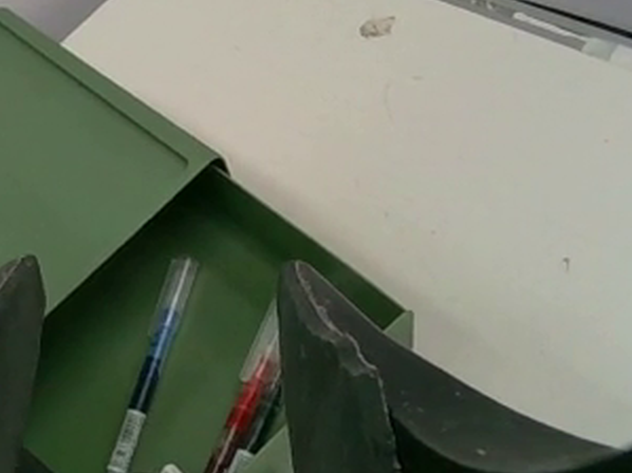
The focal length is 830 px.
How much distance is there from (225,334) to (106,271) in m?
0.077

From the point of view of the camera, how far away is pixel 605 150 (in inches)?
24.24

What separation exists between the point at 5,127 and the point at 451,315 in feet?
1.022

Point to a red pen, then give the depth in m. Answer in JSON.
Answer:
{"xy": [246, 410], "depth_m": 0.391}

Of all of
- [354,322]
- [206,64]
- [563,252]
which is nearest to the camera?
[354,322]

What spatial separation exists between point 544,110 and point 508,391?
8.81 inches

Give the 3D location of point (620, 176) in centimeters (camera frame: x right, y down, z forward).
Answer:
(20.7, -4.3, 60.3)

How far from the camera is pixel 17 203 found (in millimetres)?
399

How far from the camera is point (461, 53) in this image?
2.250ft

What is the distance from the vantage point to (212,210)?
0.441m

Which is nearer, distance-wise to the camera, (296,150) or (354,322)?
(354,322)

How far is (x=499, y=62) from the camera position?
67.6 cm

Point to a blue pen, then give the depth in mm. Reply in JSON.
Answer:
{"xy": [151, 379], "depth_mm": 406}

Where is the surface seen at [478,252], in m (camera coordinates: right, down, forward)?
(0.109, 0.010, 0.589)

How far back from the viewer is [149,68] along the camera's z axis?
2.430ft

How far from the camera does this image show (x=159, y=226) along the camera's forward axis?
447mm

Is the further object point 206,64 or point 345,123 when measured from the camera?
point 206,64

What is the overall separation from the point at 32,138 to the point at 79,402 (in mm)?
139

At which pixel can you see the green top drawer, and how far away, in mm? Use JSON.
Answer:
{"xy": [246, 241], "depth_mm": 435}

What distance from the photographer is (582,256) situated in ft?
1.888
